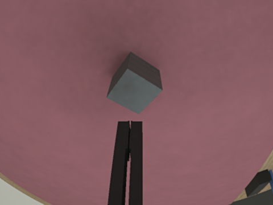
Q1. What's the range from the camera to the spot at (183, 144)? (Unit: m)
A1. 0.296 m

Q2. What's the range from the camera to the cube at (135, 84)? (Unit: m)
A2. 0.161 m

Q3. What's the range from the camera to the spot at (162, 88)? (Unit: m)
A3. 0.165 m

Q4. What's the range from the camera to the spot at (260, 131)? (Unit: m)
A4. 0.272 m

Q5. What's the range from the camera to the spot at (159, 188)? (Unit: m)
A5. 0.455 m

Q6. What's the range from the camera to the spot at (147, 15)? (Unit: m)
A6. 0.154 m

